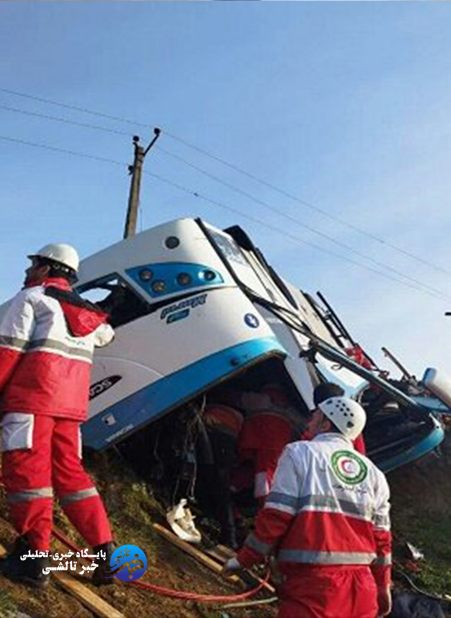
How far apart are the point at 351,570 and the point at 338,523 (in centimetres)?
21

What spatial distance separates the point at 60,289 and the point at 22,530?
1316 millimetres

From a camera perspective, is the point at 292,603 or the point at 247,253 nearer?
the point at 292,603

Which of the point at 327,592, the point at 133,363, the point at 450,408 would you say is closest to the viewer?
the point at 327,592

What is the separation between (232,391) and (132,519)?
1.70 m

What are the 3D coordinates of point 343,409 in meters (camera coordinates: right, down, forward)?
(0.59, 0.51, 3.73)

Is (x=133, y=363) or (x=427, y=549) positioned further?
(x=427, y=549)

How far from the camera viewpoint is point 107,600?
158 inches

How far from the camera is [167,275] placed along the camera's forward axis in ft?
20.0

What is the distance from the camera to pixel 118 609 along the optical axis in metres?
3.96

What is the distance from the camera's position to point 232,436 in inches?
240

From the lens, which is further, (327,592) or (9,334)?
(9,334)

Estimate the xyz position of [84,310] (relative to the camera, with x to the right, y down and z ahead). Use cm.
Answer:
(-81, 1, 421)

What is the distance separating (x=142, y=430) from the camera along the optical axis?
613 centimetres

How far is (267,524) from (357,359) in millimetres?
4633

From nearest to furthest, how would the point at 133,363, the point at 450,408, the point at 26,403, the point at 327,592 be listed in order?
the point at 327,592 → the point at 26,403 → the point at 133,363 → the point at 450,408

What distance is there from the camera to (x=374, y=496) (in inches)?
138

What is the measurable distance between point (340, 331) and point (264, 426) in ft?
8.62

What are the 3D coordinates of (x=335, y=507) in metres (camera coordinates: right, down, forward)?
(0.49, 0.89, 3.32)

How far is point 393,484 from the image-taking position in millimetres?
8961

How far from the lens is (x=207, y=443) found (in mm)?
5969

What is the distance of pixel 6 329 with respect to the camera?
154 inches

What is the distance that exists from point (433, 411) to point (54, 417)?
14.8ft
